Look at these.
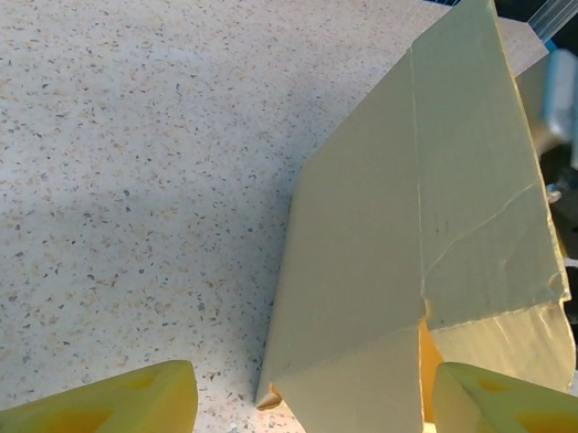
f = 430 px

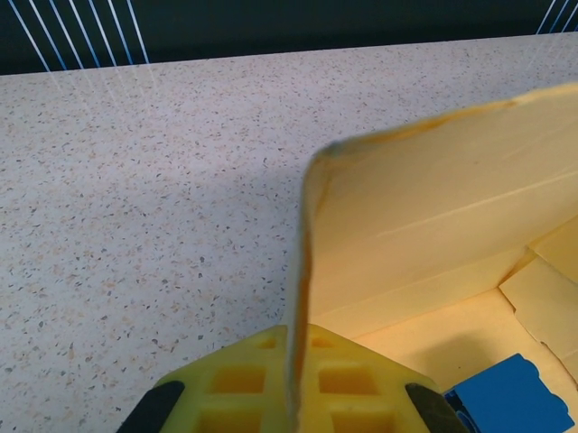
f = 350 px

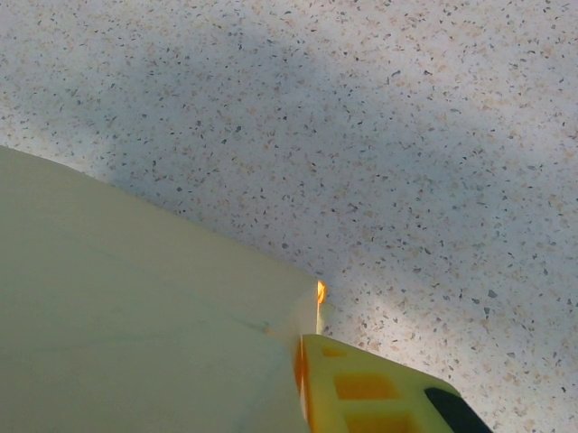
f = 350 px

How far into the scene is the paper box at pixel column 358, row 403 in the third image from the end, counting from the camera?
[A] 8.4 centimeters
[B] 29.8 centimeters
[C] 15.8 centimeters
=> C
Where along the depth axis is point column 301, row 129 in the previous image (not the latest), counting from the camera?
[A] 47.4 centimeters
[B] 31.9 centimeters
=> B
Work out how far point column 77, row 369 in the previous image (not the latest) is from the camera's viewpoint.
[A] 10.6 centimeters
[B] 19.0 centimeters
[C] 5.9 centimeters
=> B
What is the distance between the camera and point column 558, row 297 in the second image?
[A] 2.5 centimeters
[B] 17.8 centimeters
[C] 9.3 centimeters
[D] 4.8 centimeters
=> B
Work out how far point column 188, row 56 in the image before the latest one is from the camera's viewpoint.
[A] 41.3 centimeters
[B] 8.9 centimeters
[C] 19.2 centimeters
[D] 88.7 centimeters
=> A
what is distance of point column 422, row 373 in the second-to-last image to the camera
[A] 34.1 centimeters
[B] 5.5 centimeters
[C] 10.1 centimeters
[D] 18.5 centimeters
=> D
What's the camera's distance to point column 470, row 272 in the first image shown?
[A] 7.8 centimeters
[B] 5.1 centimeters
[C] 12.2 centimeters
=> C
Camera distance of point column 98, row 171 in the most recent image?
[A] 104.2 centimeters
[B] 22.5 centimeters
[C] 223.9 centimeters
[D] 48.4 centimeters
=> B
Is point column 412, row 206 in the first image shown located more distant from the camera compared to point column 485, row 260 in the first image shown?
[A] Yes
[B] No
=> A
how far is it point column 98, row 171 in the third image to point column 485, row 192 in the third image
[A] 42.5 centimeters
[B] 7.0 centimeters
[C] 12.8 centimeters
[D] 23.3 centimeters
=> D
